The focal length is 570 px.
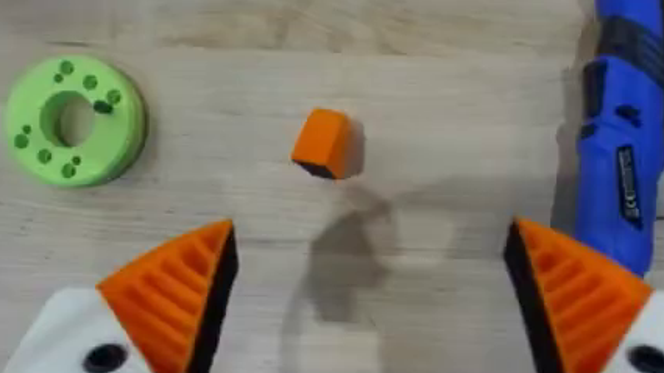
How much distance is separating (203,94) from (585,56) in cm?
26.4

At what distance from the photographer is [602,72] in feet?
1.150

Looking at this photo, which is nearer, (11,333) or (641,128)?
(641,128)

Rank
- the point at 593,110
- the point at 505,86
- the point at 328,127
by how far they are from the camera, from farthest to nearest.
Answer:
the point at 505,86 → the point at 593,110 → the point at 328,127

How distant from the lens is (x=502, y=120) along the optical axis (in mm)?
384

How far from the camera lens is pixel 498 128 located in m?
0.384

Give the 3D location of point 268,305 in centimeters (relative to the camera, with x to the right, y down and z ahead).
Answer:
(-4.3, 8.1, 38.9)

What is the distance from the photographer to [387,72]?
1.293 ft

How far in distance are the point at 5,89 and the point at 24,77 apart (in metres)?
0.034

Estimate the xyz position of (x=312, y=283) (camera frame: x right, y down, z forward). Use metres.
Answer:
(-0.013, 0.066, 0.387)

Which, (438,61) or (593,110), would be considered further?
(438,61)

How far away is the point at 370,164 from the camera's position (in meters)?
0.390

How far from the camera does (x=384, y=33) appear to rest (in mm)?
397

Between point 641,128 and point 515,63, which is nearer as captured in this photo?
point 641,128

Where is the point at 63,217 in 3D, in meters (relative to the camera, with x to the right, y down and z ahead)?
(-0.186, 0.022, 0.407)

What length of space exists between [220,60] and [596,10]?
0.256 m

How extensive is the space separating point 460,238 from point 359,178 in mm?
80

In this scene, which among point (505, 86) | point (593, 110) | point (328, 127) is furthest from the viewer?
point (505, 86)

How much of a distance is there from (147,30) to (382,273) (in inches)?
9.32

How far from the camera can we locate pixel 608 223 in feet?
1.087

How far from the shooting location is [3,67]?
0.420 m

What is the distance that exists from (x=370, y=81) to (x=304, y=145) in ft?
0.333

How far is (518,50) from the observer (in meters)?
0.387
